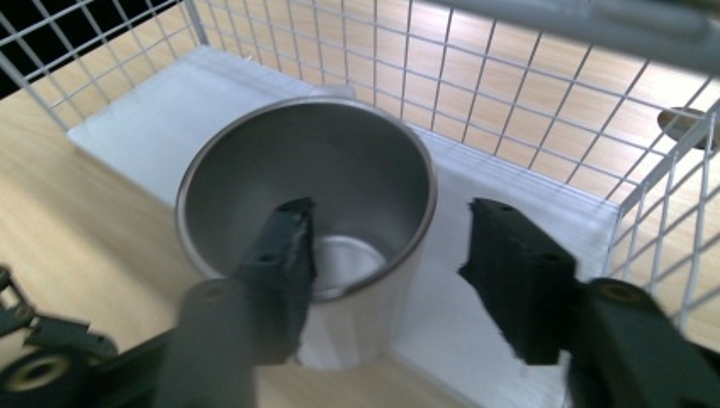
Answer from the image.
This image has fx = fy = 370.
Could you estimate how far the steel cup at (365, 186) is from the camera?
Relative to the camera, the steel cup at (365, 186) sits at a depth of 6.7 inches.
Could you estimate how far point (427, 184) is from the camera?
Relative to the camera, point (427, 184) sits at a depth of 4.9 inches.
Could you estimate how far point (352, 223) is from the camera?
Relative to the camera, point (352, 223) sits at a depth of 7.5 inches.
